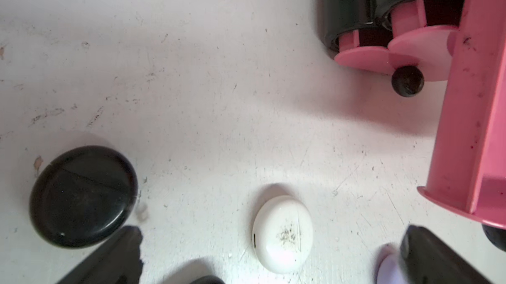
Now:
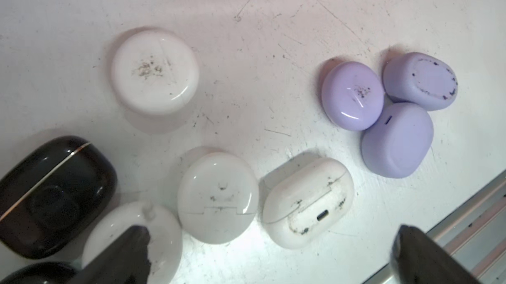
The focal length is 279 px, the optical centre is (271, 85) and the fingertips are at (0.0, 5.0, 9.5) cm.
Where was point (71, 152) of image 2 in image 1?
out of view
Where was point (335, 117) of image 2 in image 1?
out of view
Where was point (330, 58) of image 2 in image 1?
[386, 243]
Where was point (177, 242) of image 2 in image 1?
out of view
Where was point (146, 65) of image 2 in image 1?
[286, 231]
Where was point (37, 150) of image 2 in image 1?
out of view
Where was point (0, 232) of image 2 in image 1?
out of view
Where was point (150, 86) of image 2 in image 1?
[284, 250]
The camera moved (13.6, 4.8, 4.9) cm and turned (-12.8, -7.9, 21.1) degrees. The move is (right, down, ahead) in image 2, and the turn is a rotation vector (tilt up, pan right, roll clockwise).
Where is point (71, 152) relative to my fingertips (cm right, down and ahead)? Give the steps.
Match in image 1: out of view, so can't triangulate
Depth ≈ 14.3 cm
Right of the camera ≈ -10.3 cm
Down from the camera ≈ 3.2 cm
From the fingertips = (right, down, depth) − fingertips = (-10.3, 3.2, 14.3) − (0.0, 5.0, 9.5) = (-10.3, -1.8, 4.8) cm
Between the fingers? no
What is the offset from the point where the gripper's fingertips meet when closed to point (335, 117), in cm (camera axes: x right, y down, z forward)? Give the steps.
Match in image 1: out of view, so can't triangulate
Depth ≈ 20.2 cm
Right of the camera ≈ 4.6 cm
Down from the camera ≈ 2.1 cm
From the fingertips = (right, down, depth) − fingertips = (4.6, 2.1, 20.2) − (0.0, 5.0, 9.5) = (4.6, -2.9, 10.7) cm
Between the fingers? no
